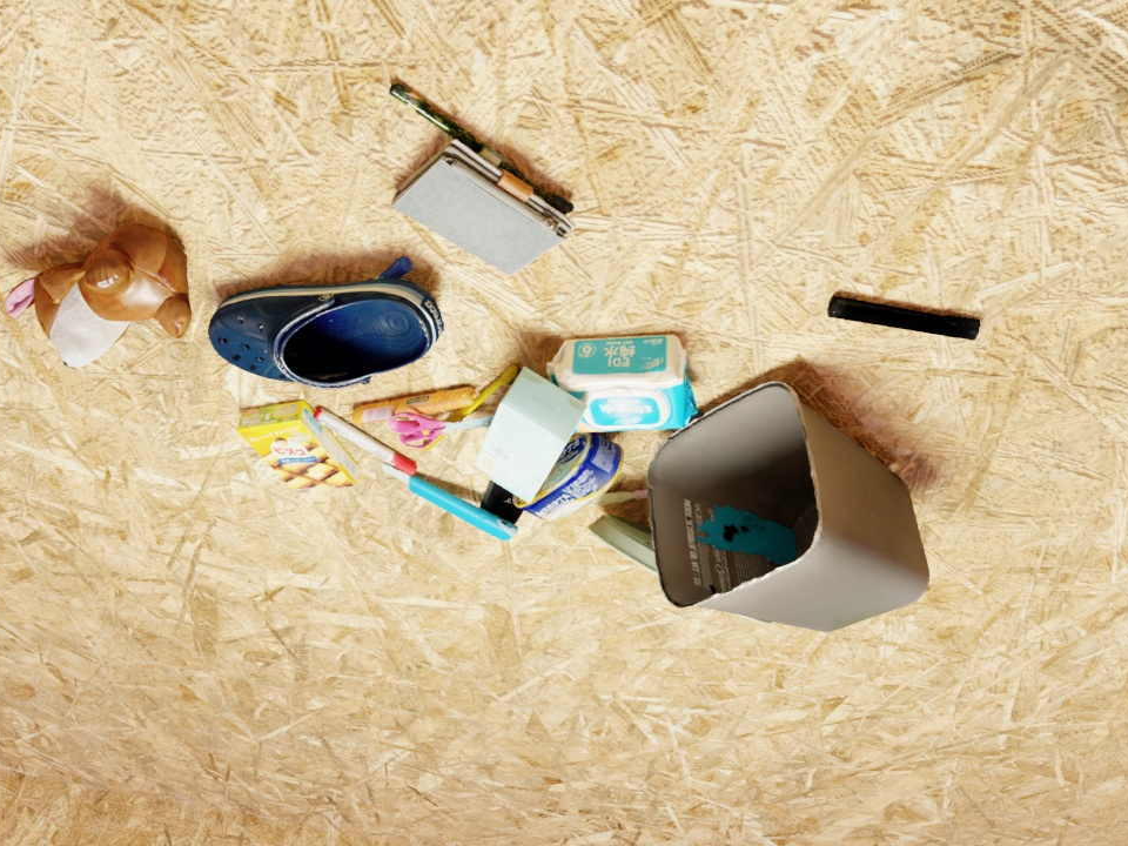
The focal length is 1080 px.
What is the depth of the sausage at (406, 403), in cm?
117.9
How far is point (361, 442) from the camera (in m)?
1.248
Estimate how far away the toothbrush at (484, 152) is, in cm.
87.9
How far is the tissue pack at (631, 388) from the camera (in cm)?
106.3
